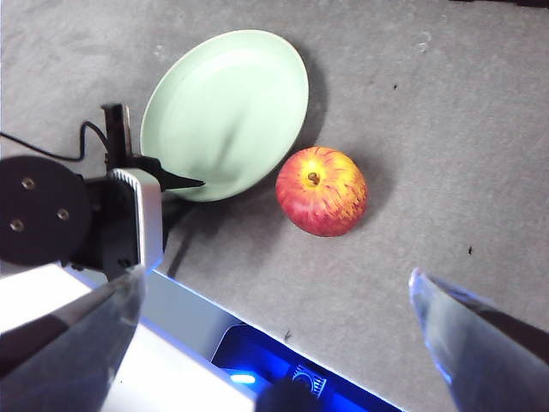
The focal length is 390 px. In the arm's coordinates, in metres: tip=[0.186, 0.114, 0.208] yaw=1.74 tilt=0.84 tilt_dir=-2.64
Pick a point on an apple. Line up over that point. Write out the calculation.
Apple: pixel (321, 184)
Going straight down, the gripper lands at: (365, 333)
Offset right in the image ≈ -0.015 m
Offset up in the image ≈ 0.102 m
Image right, in the arm's axes = (cos(yaw), sin(yaw)) = (cos(1.74), sin(1.74)) = (-0.168, 0.986)
Image up, in the arm's axes = (-sin(yaw), cos(yaw)) = (-0.986, -0.168)
Move = offset right × image right + offset up × image up = -0.015 × (-0.168, 0.986) + 0.102 × (-0.986, -0.168) = (-0.098, -0.032) m
New position = tip + move = (0.186, 0.114) + (-0.098, -0.032) = (0.088, 0.082) m
Length of the move = √((-0.098)² + (-0.032)²) = 0.103 m
Lined up before moving (within 0.02 m)? 0.103 ≥ 0.02, so no
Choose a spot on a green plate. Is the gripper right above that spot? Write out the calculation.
Green plate: pixel (226, 111)
Going straight down, the gripper lands at: (365, 333)
Offset right in the image ≈ -0.136 m
Offset up in the image ≈ 0.241 m
Image right, in the arm's axes = (cos(yaw), sin(yaw)) = (cos(1.74), sin(1.74)) = (-0.168, 0.986)
Image up, in the arm's axes = (-sin(yaw), cos(yaw)) = (-0.986, -0.168)
Move = offset right × image right + offset up × image up = -0.136 × (-0.168, 0.986) + 0.241 × (-0.986, -0.168) = (-0.215, -0.175) m
New position = tip + move = (0.186, 0.114) + (-0.215, -0.175) = (-0.029, -0.061) m
Length of the move = √((-0.215)² + (-0.175)²) = 0.277 m
Lined up (within 0.02 m)? 0.277 ≥ 0.02, so no
